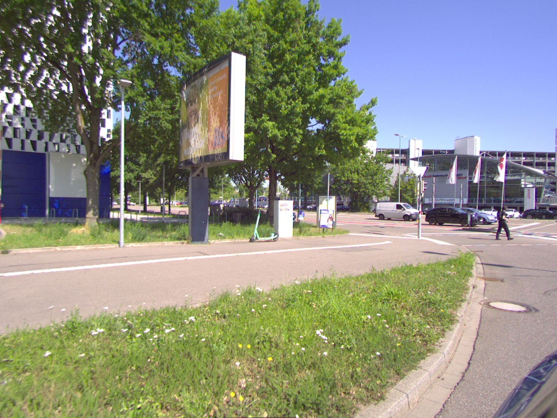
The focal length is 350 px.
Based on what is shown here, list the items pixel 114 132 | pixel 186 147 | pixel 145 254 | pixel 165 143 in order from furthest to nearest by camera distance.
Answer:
1. pixel 165 143
2. pixel 114 132
3. pixel 186 147
4. pixel 145 254

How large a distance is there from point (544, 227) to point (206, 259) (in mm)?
29359

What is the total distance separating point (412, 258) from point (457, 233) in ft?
49.1

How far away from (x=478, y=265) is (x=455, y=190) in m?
68.3

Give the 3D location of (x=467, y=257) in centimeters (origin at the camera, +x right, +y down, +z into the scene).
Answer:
(482, 119, 915)

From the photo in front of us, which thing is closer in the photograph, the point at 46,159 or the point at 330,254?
the point at 330,254

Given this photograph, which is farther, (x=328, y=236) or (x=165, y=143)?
(x=165, y=143)

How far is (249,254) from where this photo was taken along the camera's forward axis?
9344 millimetres

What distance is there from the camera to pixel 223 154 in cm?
949

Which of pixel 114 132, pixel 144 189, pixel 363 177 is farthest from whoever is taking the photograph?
pixel 363 177

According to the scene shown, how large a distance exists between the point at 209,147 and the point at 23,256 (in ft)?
18.0

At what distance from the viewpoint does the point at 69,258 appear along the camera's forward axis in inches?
309

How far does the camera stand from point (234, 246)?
10930mm

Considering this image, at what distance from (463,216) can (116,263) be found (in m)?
29.9

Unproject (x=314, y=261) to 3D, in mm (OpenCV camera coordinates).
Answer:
(881, 1242, 8629)

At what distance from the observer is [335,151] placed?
21.9 metres

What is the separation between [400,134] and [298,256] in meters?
40.3

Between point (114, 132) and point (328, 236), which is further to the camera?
point (114, 132)

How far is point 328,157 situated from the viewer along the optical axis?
76.2ft

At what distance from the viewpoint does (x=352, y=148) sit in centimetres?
2266

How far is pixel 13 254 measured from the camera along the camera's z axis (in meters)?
8.05

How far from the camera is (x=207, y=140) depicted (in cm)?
1049

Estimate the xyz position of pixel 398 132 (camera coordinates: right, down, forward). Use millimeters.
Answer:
(15021, -9274, 44352)
